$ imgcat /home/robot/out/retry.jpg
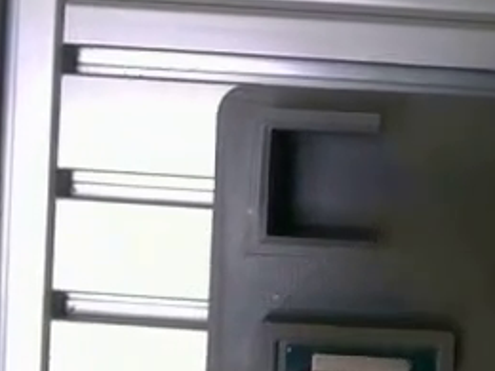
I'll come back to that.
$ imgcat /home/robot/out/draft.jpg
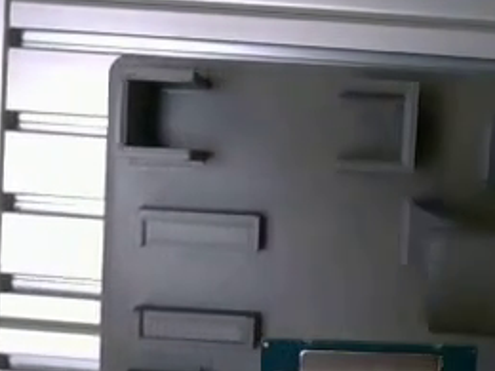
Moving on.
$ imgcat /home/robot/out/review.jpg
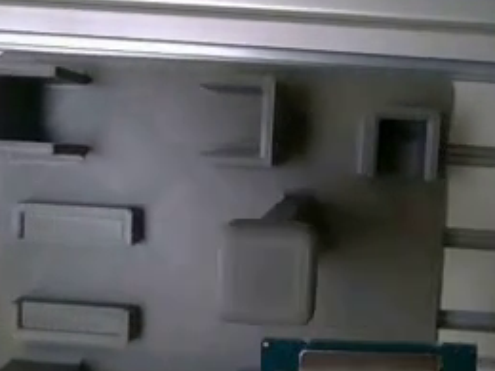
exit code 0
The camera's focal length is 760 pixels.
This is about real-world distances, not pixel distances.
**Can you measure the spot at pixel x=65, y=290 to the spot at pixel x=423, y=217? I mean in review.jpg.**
17.5 cm

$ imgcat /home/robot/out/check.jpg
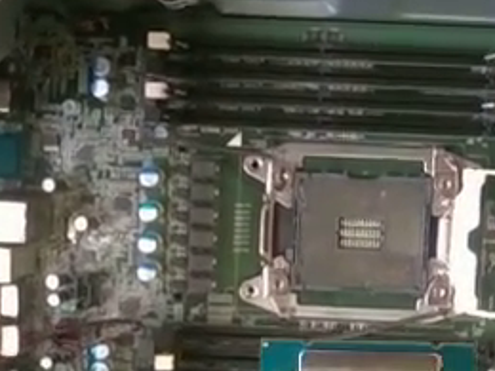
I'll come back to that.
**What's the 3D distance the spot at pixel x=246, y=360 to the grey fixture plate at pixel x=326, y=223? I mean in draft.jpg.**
7.6 cm

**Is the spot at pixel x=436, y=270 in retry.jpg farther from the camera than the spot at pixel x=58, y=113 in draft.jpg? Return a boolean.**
false

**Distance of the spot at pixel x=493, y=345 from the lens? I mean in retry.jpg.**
22.8 cm

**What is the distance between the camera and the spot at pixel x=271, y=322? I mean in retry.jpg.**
23.0 cm

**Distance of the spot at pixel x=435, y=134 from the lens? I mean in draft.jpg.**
34.6 cm

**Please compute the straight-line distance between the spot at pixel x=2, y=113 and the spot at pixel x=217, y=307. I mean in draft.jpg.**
14.0 cm

